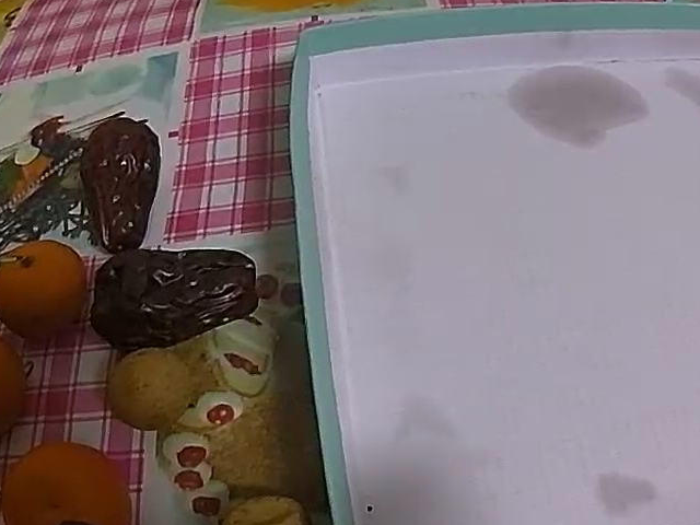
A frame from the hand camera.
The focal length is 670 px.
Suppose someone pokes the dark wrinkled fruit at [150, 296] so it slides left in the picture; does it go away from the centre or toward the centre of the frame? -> Away from the centre.
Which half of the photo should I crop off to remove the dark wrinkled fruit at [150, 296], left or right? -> Left.
